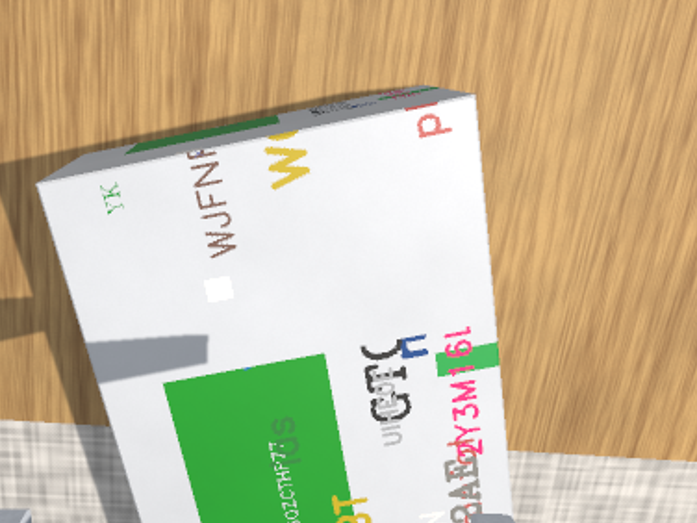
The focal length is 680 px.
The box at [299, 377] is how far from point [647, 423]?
It's about 18.7 cm.
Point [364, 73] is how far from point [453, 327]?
It's about 10.5 cm.
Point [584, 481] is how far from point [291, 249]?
It's about 20.8 cm.
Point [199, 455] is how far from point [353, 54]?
It's about 15.9 cm.
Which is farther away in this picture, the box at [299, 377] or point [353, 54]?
Probably point [353, 54].
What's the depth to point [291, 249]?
It's about 21.5 cm away.
